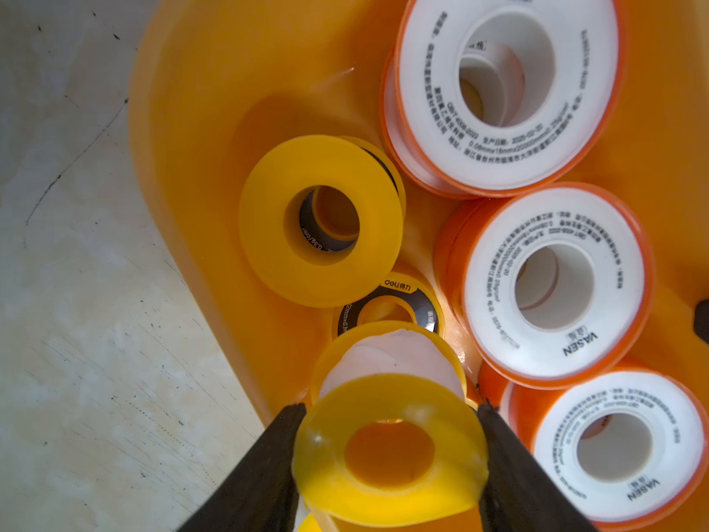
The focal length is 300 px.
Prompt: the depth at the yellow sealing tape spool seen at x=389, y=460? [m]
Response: ~0.090 metres.

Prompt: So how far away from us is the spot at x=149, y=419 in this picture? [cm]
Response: ~18.0 centimetres.

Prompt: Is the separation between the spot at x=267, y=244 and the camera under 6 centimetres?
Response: No.

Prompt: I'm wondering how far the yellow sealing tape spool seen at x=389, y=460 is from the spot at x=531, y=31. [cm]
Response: ~13.2 centimetres.

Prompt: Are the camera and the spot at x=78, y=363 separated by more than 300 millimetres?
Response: No.

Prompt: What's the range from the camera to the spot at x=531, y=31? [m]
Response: ~0.086 metres.

